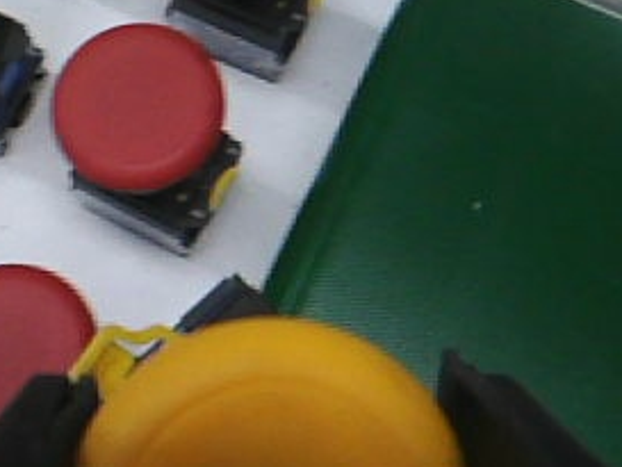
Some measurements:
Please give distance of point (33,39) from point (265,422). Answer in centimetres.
roughly 23.9 centimetres

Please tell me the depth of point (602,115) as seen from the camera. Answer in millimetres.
About 249 millimetres from the camera.

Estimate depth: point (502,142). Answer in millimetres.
I'd say 247 millimetres.

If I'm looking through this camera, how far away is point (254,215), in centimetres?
The camera is 31.1 centimetres from point (254,215).

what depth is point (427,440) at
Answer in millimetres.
Approximately 107 millimetres.

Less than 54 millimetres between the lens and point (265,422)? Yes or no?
no

